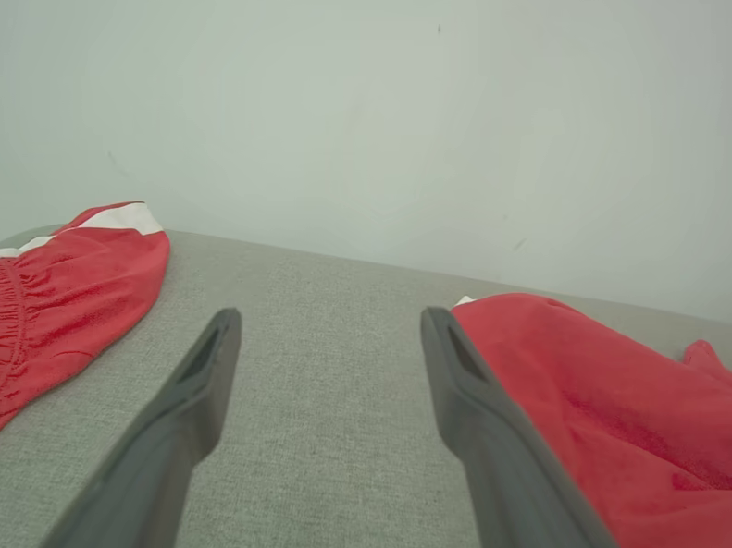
Query: For this image, determine the depth of the garment at pixel (621, 420). Report lengths in cm. Just the number.
Result: 27.5
Query: I'd like the distance from the camera to the surface at (152, 94). Report lengths in cm. Just the number.
Result: 59.4
Query: The surface at (105, 276) is it farther from camera than the surface at (154, 102)?
Result: no
Query: At what distance from the camera does the surface at (175, 293) appear in cm? Just the number.
Result: 35.5
Query: Need the closer of the surface at (349, 72) and the surface at (689, 250) to the camera.
Result: surface at (349, 72)
Query: what is distance of the surface at (48, 163) to the camera
Report lengths in cm. Just the number.
Result: 62.0
Query: what is distance between the garment at pixel (621, 420) and the surface at (105, 276)
Report lengths in cm. Just the number.
Result: 35.9
